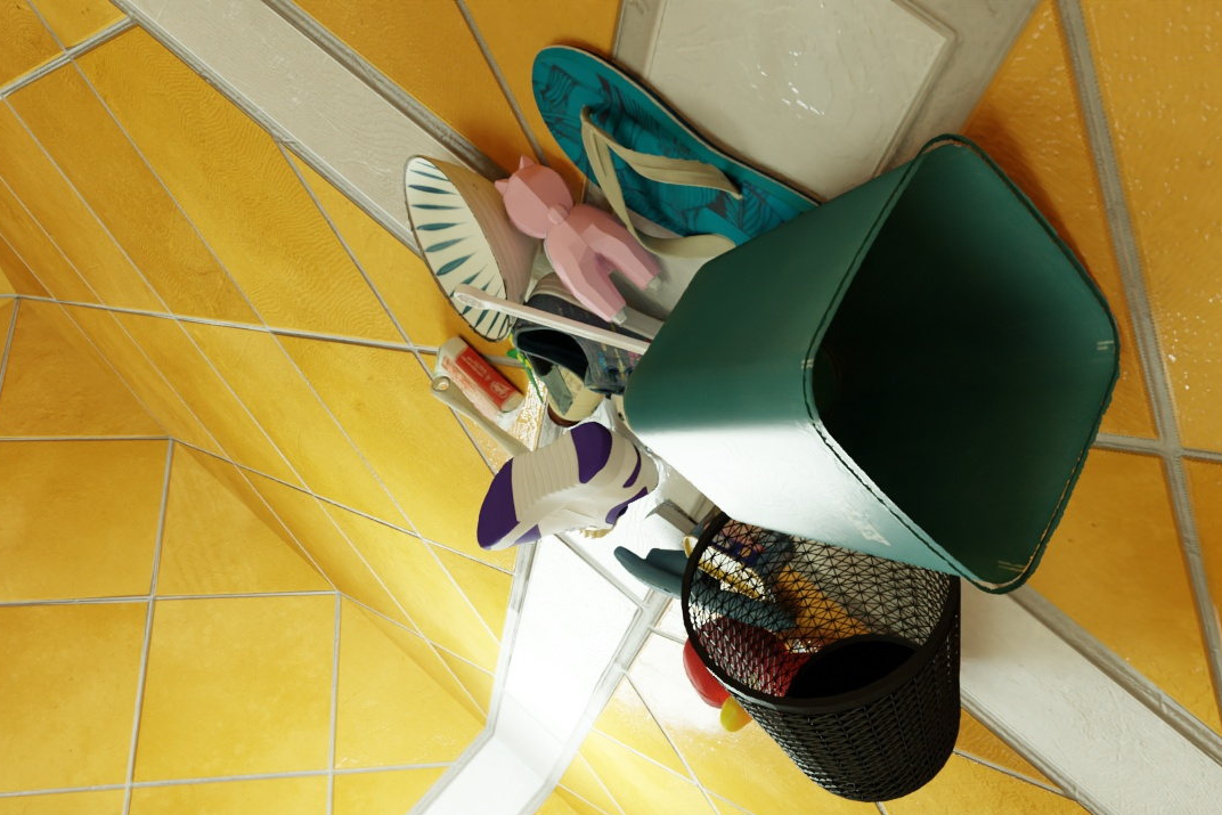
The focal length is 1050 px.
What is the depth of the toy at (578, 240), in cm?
83.9
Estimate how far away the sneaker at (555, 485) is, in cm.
113.8
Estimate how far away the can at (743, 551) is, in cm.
104.1
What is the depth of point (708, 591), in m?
1.114
